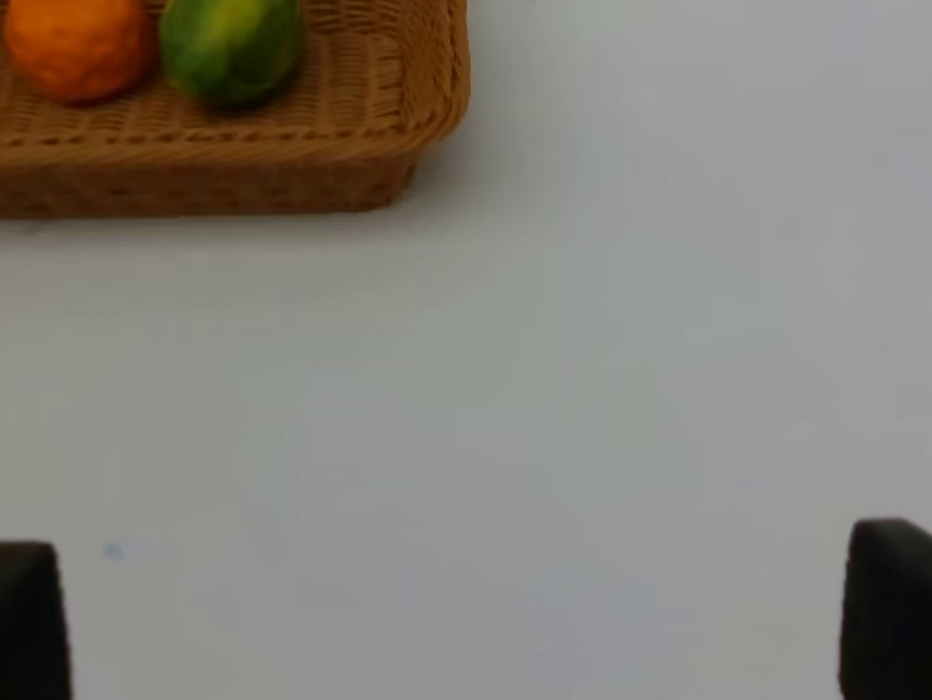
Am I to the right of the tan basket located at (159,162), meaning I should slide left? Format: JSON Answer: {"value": true}
